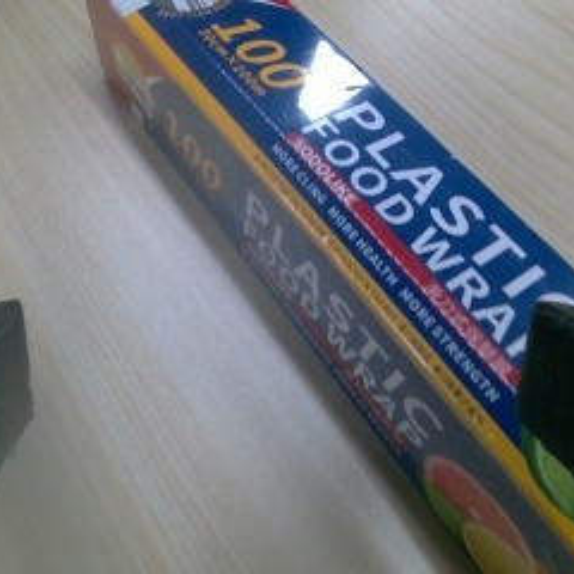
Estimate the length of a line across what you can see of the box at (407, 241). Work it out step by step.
True span ≈ 6.8 cm
Opposite edges: (298, 326), (482, 184)
Span in the image = sqrt((482 - 298)^2 + (326 - 184)^2) = 232 px
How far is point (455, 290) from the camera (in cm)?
12.4
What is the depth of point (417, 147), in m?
0.146
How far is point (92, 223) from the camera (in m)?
0.198
